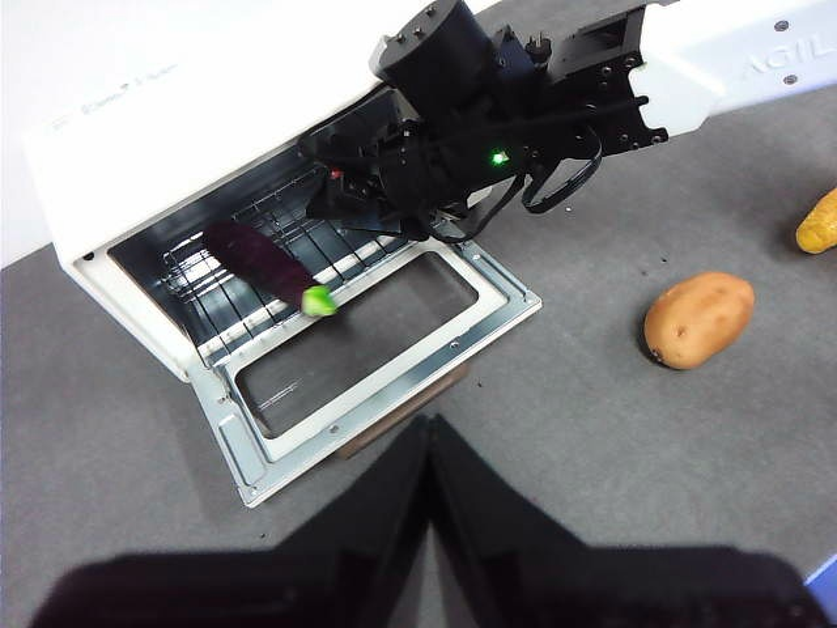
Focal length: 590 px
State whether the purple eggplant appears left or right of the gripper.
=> left
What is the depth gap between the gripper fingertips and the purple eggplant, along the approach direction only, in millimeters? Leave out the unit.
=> 413
